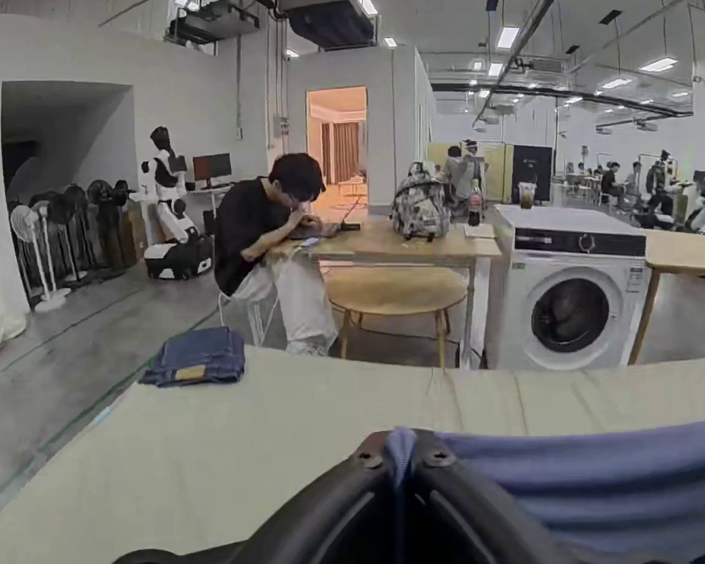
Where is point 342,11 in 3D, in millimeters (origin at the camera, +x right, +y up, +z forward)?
(-257, 3813, 4098)

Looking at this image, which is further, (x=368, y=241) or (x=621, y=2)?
(x=621, y=2)

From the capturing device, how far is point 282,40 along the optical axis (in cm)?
538.7

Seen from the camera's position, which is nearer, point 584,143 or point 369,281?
point 369,281

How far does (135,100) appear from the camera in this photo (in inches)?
148.04

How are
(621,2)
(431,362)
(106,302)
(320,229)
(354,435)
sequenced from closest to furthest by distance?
(354,435) < (320,229) < (431,362) < (106,302) < (621,2)

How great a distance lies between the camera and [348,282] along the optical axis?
6.115 ft

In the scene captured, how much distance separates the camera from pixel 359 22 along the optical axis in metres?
4.529

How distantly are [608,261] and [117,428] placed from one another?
1.634m

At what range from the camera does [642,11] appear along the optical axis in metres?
4.530

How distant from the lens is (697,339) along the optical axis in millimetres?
1805

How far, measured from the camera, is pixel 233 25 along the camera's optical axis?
4445 mm

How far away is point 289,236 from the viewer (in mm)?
1578

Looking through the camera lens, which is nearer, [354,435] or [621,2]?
[354,435]

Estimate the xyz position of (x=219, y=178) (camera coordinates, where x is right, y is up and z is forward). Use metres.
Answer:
(-2.225, 1.679, 5.495)

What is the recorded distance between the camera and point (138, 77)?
371.7 centimetres

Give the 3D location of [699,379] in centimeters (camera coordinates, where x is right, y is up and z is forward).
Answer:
(91.7, -27.3, 61.5)

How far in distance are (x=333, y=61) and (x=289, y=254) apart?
18.372 feet

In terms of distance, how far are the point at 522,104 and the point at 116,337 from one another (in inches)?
329.95

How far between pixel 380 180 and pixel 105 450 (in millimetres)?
5974

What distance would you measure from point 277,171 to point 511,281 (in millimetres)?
1057

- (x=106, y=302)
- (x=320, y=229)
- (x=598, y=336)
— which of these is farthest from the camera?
(x=106, y=302)

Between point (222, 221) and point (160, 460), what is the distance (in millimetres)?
1144
